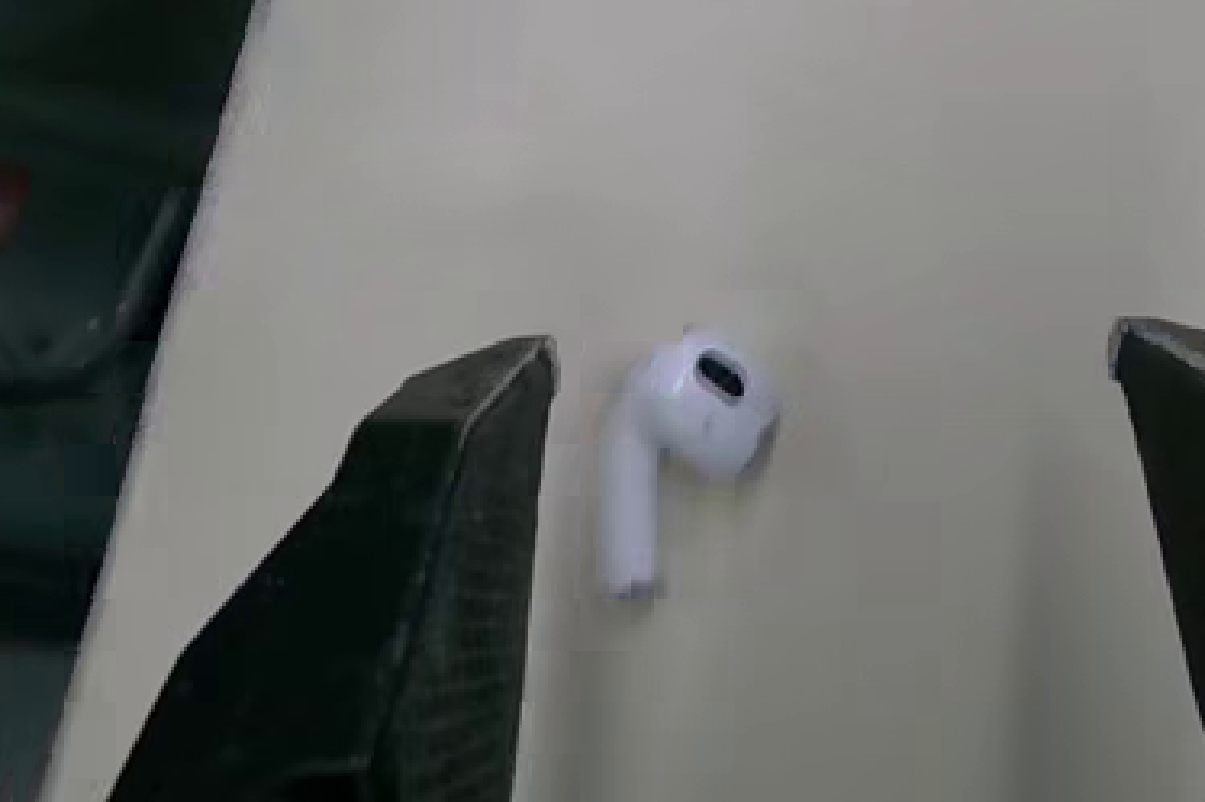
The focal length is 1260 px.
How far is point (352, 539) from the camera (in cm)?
6.9
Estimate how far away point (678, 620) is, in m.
0.153
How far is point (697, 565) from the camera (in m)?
0.154
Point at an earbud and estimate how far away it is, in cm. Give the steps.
Location: (687, 420)
Endpoints: (599, 532), (746, 352)
Size in the image = √((746 − 599)² + (532 − 352)²) = 232 px
Real size ≈ 2.8 cm
Depth = focal length × real size ÷ size in the image = 1260 × 2.8 ÷ 232 = 15.2 cm
